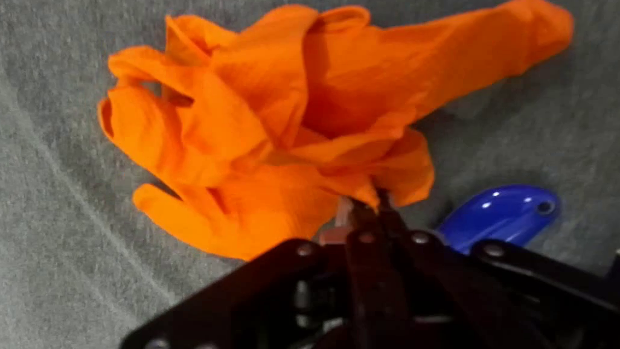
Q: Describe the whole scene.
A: A crumpled orange glove lies on a grey, fabric-like surface. A shiny blue object with a small hole near its end sits to the right, partly hidden by the dark gripper. The gripper reaches in from the bottom of the view, with its tips at the glove.
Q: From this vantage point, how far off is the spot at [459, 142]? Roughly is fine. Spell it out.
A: one hundred eighty-five millimetres
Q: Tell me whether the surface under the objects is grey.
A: Yes, it's grey.
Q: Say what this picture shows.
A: A dark gripper is at a crumpled orange glove on a grey surface, with a smooth blue object beside it.
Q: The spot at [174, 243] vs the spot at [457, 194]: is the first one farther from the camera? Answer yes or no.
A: yes
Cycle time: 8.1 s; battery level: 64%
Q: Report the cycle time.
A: 8.1 s
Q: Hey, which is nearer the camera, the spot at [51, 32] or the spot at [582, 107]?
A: the spot at [582, 107]
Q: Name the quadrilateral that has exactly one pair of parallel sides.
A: A trapezoid (trapezium in British English)
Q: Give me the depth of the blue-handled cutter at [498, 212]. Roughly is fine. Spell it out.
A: one hundred seventy-nine millimetres
